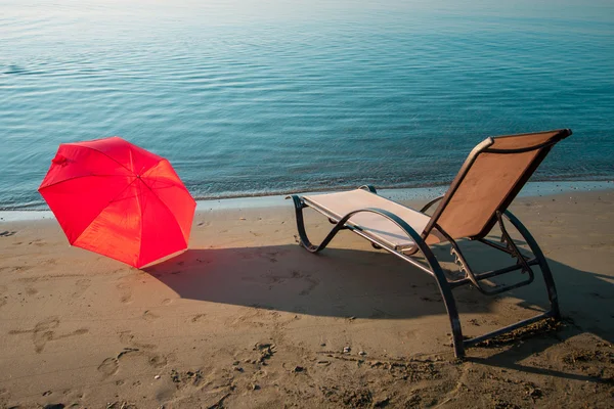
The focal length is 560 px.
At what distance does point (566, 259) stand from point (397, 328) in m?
2.17

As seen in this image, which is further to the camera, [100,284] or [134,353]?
[100,284]

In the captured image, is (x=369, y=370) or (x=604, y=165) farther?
(x=604, y=165)

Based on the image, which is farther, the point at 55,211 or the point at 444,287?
the point at 55,211

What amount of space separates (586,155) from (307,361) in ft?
27.4

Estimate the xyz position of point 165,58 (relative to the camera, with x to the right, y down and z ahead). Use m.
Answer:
(-5.33, -5.49, 20.94)

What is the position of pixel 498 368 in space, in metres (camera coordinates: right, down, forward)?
(1.21, 1.03, 3.50)

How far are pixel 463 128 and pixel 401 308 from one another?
824cm

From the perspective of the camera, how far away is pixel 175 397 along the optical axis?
3.26 m

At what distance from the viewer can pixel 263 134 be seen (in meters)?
11.2

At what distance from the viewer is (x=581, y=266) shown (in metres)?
5.03

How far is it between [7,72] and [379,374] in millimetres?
18446

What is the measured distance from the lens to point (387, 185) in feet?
28.2

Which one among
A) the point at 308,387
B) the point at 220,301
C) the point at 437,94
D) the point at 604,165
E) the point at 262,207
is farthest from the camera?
the point at 437,94

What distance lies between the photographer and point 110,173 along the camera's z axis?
478cm

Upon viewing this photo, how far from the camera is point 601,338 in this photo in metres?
3.81

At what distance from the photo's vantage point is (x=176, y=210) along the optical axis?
504cm

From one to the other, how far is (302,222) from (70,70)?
15.8 metres

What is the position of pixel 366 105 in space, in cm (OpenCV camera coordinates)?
(147, -242, 1363)

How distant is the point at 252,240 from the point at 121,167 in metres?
1.60

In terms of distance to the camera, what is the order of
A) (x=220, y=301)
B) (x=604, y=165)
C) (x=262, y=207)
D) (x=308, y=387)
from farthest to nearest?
1. (x=604, y=165)
2. (x=262, y=207)
3. (x=220, y=301)
4. (x=308, y=387)

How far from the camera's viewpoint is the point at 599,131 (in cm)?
1159

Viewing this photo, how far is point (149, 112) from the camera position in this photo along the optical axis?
509 inches
